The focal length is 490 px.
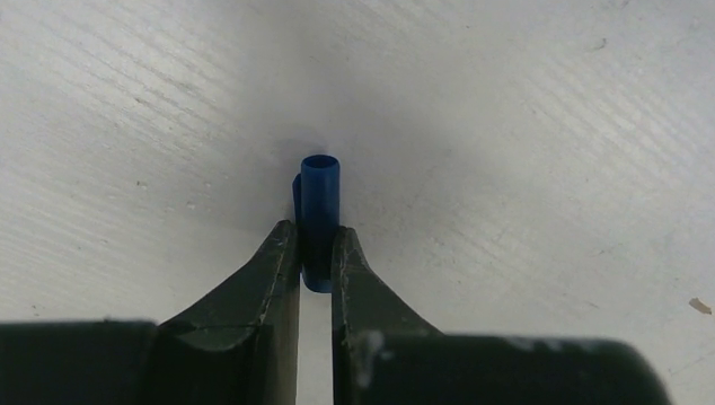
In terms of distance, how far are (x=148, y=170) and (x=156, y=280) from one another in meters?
0.039

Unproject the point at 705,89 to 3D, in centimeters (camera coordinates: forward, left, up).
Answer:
(14.6, -10.2, 3.3)

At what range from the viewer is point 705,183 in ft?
0.530

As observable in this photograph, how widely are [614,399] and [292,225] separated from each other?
11.7cm

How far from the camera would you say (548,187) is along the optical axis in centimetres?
15.6

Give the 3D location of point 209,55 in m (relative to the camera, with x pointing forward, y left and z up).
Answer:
(0.126, 0.039, 0.039)

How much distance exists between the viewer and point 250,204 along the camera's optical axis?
0.147 metres

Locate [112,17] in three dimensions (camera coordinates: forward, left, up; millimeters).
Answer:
(119, 62, 47)

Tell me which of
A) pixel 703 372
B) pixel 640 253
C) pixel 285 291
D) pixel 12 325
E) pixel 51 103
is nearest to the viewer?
pixel 12 325

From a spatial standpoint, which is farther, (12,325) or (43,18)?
(43,18)

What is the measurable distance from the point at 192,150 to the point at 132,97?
2.1 centimetres

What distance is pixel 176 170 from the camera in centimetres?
14.0

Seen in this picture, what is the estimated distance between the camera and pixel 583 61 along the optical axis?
137 millimetres

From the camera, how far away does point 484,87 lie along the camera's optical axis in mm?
138

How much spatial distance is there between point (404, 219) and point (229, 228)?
5.5 centimetres

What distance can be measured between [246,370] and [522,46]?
0.369ft

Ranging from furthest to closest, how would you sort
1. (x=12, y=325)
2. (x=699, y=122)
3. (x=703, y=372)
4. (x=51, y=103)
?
1. (x=703, y=372)
2. (x=699, y=122)
3. (x=51, y=103)
4. (x=12, y=325)

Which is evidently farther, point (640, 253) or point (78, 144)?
point (640, 253)

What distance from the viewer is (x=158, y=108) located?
0.131 meters

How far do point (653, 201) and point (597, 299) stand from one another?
41 mm

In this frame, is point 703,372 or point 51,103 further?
point 703,372

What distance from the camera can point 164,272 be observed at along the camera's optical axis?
0.156 meters

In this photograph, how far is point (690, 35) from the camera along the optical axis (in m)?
0.137
